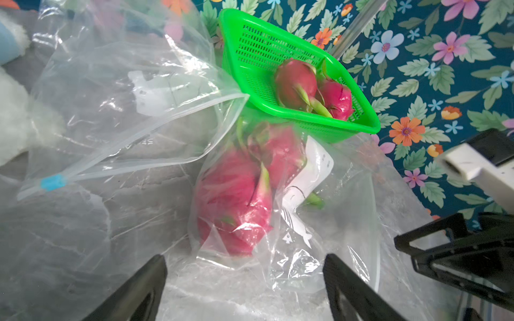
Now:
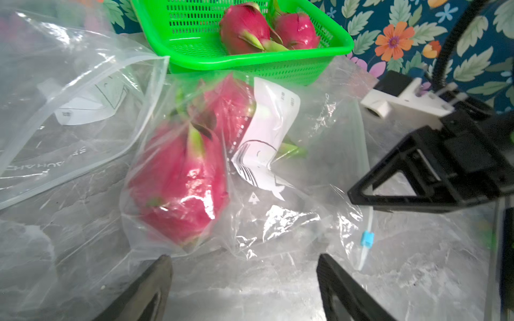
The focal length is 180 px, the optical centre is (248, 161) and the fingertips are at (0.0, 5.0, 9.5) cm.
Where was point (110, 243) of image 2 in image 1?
[156, 233]
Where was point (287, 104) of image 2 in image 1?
[324, 164]
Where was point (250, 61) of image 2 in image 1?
[304, 118]
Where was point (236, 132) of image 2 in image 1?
[286, 177]
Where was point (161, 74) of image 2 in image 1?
[239, 107]
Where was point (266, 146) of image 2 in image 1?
[300, 193]
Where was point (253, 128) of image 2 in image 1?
[298, 177]
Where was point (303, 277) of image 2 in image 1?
[304, 315]
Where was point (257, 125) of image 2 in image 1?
[301, 175]
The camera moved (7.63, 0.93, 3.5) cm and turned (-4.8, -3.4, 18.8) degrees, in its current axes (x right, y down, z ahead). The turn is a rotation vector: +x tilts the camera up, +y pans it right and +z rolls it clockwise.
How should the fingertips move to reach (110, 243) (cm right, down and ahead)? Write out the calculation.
Match in image 1: (156, 233)
Lens distortion: small
Without the rotation = (156, 233) rotated by (4.8, 3.4, -18.8) degrees = (196, 237)
Disparity in x = 196 − 110 = 86 px
Pixels from centre = 196 − 248 = -52 px
Depth = (focal length × move right − pixels from centre × move ahead) ÷ disparity = (180 × 7.63 − (-52) × 3.5) ÷ 86 = (1373.4 − (-182)) ÷ 86 = 1555.4 ÷ 86 = 18.1 cm
Right of the camera ≈ -14.0 cm
Down from the camera ≈ 7.7 cm
From the fingertips = (right, down, depth) − fingertips = (-14.0, 7.7, 18.1) − (0.0, 5.0, 9.5) = (-14.0, 2.7, 8.6) cm
If I closed now, would that point be between the fingertips? no
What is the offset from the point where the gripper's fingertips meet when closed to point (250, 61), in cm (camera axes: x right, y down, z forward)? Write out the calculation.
Match in image 1: (304, 118)
Lens distortion: small
Without the rotation = (304, 118) rotated by (4.8, 3.4, -18.8) degrees = (297, 83)
Disparity in x = 297 − 250 = 47 px
Pixels from centre = 297 − 248 = 49 px
Depth = (focal length × move right − pixels from centre × move ahead) ÷ disparity = (180 × 7.63 − 49 × 3.5) ÷ 47 = (1373.4 − 171.5) ÷ 47 = 1201.9 ÷ 47 = 25.6 cm
Right of the camera ≈ 0.2 cm
Down from the camera ≈ -13.4 cm
From the fingertips = (right, down, depth) − fingertips = (0.2, -13.4, 25.6) − (0.0, 5.0, 9.5) = (0.2, -18.4, 16.1) cm
If I closed now, would that point be between the fingertips? no
